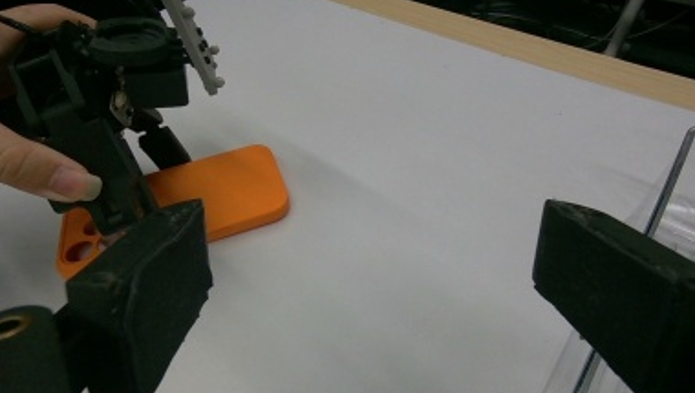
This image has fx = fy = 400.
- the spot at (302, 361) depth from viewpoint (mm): 209
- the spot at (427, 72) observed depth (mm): 385
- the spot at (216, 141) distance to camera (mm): 329
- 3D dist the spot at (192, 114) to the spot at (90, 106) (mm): 185
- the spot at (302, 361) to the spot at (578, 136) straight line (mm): 269
